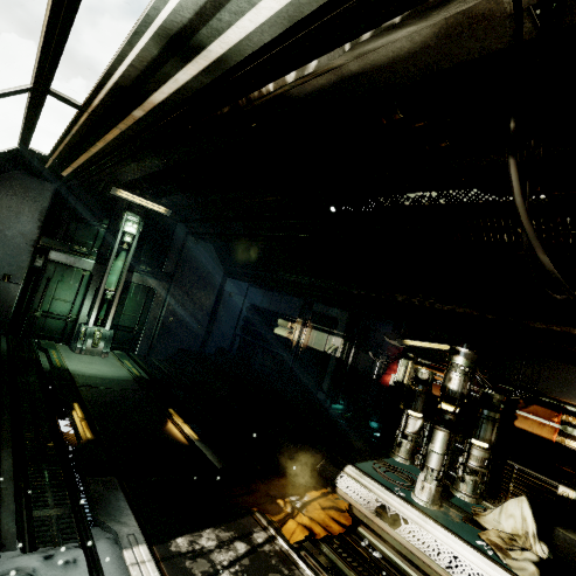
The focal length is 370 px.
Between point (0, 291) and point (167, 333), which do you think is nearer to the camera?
point (0, 291)

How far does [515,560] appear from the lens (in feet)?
14.8

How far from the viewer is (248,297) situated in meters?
13.5

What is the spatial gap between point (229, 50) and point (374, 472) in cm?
625

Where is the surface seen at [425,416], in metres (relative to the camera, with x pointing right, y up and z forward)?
(2.84, -2.65, 7.53)

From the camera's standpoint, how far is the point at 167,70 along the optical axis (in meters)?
2.77

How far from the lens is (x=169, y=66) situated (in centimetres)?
270

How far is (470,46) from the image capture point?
9.16 ft

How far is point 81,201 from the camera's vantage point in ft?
34.2

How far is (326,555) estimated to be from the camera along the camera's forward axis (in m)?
4.43

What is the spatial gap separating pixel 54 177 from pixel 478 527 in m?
10.6

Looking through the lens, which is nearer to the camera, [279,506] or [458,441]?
[279,506]

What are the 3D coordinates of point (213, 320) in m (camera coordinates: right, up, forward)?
(-2.57, -1.15, 13.14)

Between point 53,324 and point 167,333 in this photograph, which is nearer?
point 53,324

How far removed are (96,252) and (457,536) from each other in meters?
10.5

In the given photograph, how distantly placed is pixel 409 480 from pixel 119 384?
20.7 feet

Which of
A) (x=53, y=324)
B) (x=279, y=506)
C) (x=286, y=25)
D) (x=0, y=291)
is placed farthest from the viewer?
(x=53, y=324)

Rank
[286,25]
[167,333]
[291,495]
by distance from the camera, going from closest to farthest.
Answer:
1. [286,25]
2. [291,495]
3. [167,333]

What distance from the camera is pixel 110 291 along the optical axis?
1069 cm

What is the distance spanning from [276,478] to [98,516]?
2677 millimetres

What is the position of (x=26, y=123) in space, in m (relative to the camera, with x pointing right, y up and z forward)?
(-3.44, 2.17, 5.13)

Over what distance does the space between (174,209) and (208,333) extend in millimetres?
4365

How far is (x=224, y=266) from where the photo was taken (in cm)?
1290
